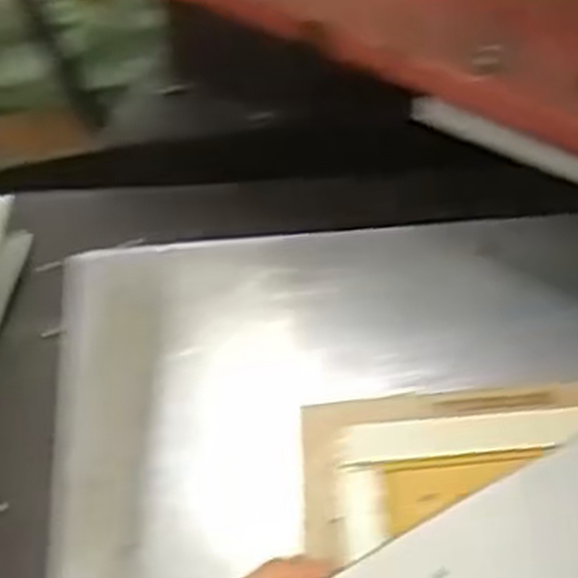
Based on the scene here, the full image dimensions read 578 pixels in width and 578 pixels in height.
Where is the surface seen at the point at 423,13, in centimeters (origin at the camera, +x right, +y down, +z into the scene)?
(6.3, -12.5, 48.1)

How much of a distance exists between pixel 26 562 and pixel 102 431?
0.070 m

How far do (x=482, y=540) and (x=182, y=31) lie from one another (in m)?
0.513

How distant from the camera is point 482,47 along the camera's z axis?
18.39 inches

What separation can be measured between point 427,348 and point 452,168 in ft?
0.514

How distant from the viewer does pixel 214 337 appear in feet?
1.663

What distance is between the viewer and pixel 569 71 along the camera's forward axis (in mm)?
455

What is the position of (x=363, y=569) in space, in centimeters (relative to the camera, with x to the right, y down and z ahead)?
(2.1, 7.9, 28.0)

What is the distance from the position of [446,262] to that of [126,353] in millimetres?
168

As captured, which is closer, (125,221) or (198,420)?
(198,420)

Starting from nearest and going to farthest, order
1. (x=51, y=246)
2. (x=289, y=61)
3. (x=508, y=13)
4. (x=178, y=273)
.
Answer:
(x=508, y=13) < (x=178, y=273) < (x=51, y=246) < (x=289, y=61)

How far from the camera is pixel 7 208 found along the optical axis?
0.567 m

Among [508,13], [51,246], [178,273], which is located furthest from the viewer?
[51,246]

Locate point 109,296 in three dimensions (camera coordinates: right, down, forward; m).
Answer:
(-0.087, 0.005, 0.517)

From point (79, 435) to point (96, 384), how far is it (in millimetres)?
27

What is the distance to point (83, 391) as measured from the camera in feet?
1.600

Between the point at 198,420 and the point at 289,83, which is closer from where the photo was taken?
the point at 198,420

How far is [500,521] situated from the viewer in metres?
0.266

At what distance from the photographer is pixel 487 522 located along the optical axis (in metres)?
0.267

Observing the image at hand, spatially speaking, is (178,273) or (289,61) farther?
(289,61)

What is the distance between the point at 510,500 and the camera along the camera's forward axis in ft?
0.865

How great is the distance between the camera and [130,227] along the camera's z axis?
1.963ft

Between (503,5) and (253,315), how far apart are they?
0.614 ft
